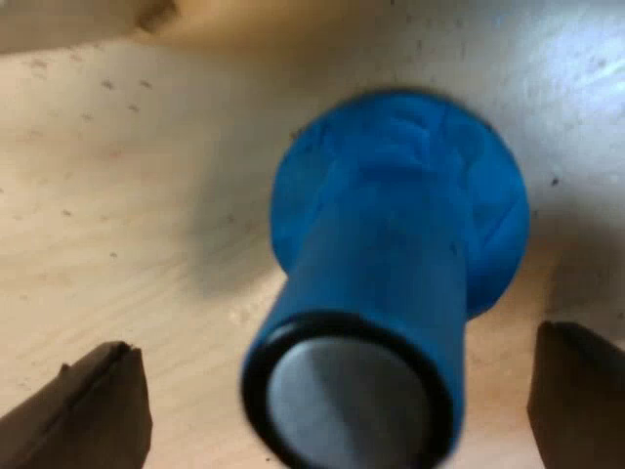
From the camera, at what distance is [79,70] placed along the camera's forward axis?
0.375ft

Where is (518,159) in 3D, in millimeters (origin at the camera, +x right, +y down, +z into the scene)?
(35, -16, 105)

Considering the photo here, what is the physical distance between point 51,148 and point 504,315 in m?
0.098

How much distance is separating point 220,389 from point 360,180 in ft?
0.231

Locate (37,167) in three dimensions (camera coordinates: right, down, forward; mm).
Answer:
(-59, -17, 125)

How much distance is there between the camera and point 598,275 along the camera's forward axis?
11.0cm

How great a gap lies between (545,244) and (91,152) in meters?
0.091

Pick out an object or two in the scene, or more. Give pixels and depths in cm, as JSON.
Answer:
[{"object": "worktop", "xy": [117, 195], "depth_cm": 12.4}, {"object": "blue tamper", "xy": [391, 254], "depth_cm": 7.8}]

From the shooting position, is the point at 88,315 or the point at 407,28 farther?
the point at 88,315

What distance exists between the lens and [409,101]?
0.101 meters

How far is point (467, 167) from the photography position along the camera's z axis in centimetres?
9.8

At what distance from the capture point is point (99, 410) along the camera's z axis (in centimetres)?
9.5

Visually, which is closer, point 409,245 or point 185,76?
point 409,245

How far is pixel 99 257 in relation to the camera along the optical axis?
0.131 m

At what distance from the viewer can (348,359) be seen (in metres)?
0.070

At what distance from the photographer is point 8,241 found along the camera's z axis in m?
0.134

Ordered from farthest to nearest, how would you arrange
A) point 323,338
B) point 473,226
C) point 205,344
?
point 205,344 > point 473,226 > point 323,338

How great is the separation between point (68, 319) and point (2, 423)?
59mm
